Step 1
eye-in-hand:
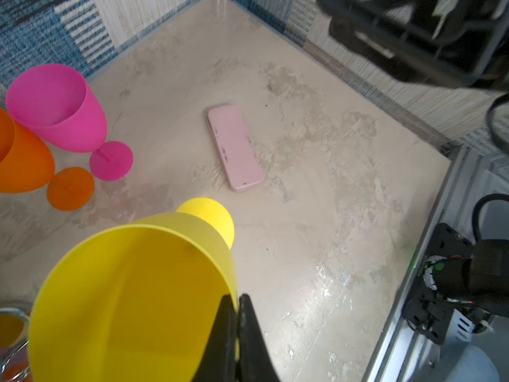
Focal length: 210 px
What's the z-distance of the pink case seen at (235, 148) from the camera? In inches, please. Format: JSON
{"estimate_in": 15.6}
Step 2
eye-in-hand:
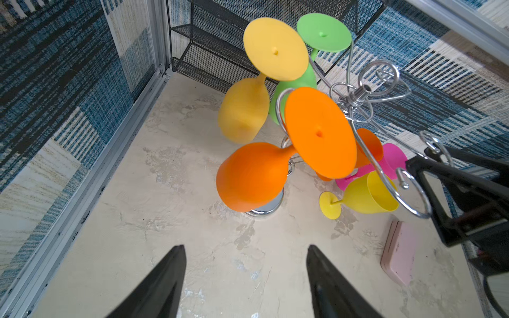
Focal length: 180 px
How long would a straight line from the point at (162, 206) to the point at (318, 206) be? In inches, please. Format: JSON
{"estimate_in": 16.3}
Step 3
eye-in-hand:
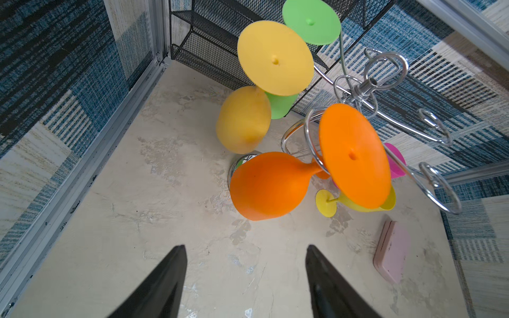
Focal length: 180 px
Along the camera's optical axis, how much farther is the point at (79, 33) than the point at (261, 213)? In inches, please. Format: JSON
{"estimate_in": 3.2}
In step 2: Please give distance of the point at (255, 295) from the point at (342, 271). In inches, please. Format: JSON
{"estimate_in": 9.5}
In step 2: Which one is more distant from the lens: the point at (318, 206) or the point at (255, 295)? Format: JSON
{"estimate": "point at (318, 206)"}
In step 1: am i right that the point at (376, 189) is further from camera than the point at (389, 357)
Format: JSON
{"estimate": true}
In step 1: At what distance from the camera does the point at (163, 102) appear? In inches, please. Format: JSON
{"estimate_in": 16.8}
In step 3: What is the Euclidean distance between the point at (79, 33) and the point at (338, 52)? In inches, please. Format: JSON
{"estimate_in": 21.4}
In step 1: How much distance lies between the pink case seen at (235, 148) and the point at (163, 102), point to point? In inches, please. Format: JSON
{"estimate_in": 7.3}
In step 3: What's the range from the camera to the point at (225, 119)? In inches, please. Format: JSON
{"estimate_in": 9.6}
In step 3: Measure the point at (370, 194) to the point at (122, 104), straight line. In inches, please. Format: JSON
{"estimate_in": 22.3}
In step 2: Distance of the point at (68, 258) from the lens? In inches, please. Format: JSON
{"estimate_in": 12.6}
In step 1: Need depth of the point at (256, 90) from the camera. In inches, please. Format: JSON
{"estimate_in": 18.9}
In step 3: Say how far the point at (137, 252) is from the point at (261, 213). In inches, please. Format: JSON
{"estimate_in": 11.1}
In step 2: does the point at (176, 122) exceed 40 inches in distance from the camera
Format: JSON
{"estimate": false}
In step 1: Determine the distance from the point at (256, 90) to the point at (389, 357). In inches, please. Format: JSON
{"estimate_in": 20.8}
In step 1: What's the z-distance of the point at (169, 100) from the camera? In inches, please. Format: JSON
{"estimate_in": 16.9}
